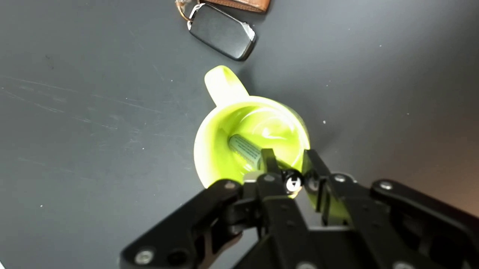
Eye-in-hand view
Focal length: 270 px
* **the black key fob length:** 7 cm
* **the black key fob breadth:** 4 cm
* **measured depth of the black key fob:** 28 cm
